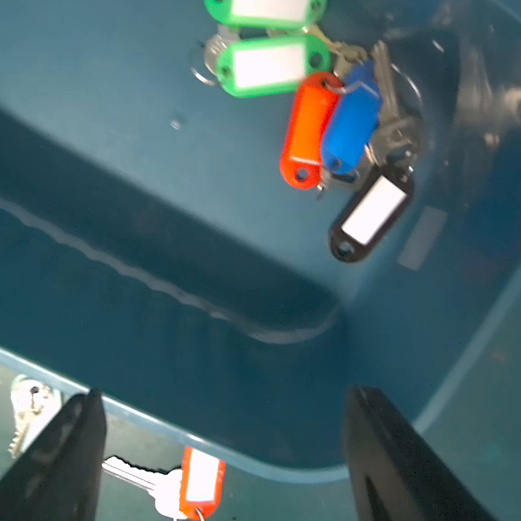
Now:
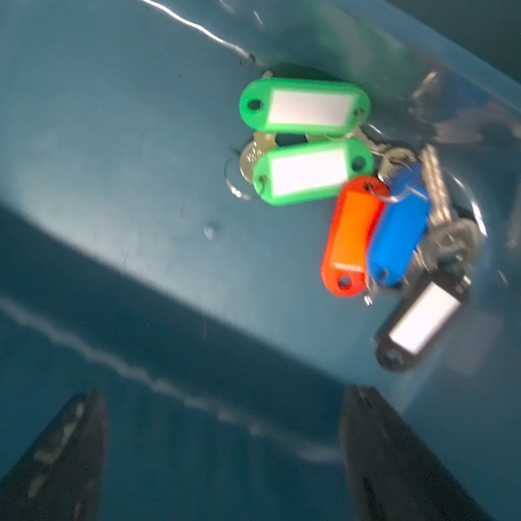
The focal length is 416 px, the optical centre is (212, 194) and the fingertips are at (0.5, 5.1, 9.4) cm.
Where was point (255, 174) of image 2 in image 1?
[219, 66]
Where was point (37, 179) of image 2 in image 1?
[6, 66]
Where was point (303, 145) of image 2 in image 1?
[264, 39]
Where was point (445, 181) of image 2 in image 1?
[395, 79]
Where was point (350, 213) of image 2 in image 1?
[307, 108]
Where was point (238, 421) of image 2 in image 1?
[200, 304]
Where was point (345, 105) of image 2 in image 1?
out of view
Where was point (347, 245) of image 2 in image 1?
[304, 139]
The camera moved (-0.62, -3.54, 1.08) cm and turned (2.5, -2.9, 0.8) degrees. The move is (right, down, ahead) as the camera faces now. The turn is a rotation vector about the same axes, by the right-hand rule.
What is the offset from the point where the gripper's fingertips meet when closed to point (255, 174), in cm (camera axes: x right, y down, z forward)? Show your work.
Match in image 1: (219, 66)
Lens distortion: small, but non-square pixels can throw off triangulation
Depth by eye ~ 16.5 cm
Right of the camera = (x - centre x) * depth / focal length = (255 - 212) * 16.5 / 416 = 1.7 cm
Down from the camera = (y - centre y) * depth / focal length = (174 - 194) * 16.5 / 416 = -0.8 cm
Offset = (right, down, depth) - fingertips = (1.7, -0.8, 16.5) - (0.5, 5.1, 9.4) = (1.2, -5.9, 7.1) cm
Between the fingers? no
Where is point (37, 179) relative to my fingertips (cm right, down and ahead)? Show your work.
Match in image 1: (6, 66)
Lens distortion: small, but non-square pixels can throw off triangulation
Depth by eye ~ 16.8 cm
Right of the camera = (x - centre x) * depth / focal length = (37 - 212) * 16.8 / 416 = -7.1 cm
Down from the camera = (y - centre y) * depth / focal length = (179 - 194) * 16.8 / 416 = -0.6 cm
Offset = (right, down, depth) - fingertips = (-7.1, -0.6, 16.8) - (0.5, 5.1, 9.4) = (-7.6, -5.7, 7.4) cm
Between the fingers? no
